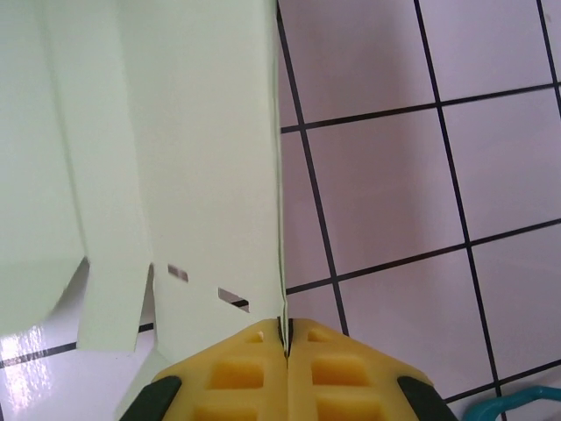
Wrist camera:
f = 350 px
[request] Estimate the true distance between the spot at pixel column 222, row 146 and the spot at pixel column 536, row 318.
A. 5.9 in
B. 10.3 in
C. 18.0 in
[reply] B
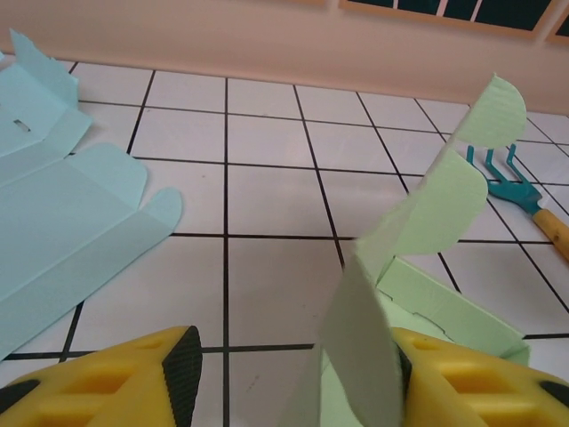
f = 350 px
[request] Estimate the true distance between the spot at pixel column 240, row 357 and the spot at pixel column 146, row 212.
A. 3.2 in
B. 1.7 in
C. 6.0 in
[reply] C
